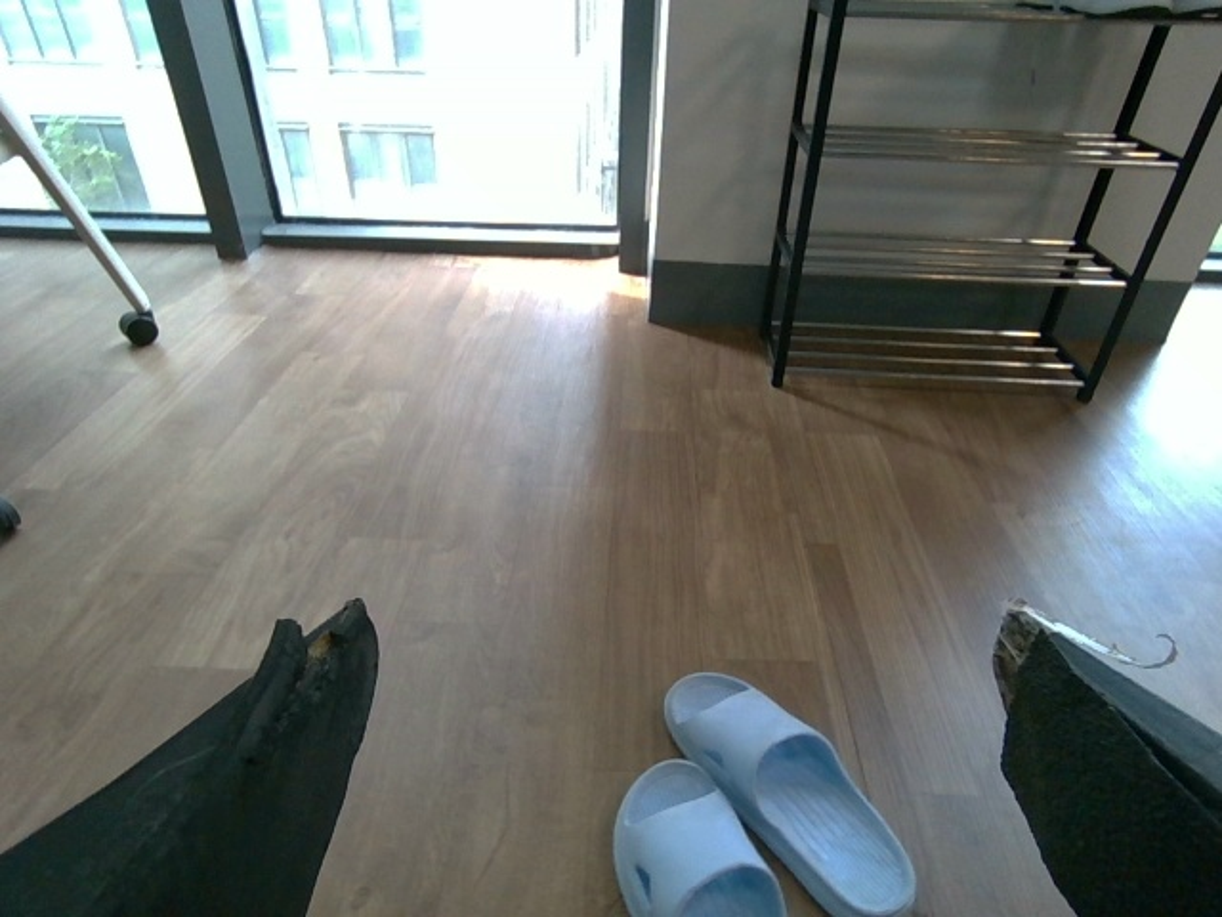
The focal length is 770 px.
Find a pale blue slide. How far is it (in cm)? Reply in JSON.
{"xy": [778, 772], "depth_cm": 62.9}
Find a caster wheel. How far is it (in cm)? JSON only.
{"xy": [138, 325], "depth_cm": 133.1}
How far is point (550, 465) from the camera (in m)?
1.042
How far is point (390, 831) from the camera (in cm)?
62.3
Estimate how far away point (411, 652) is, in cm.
76.8
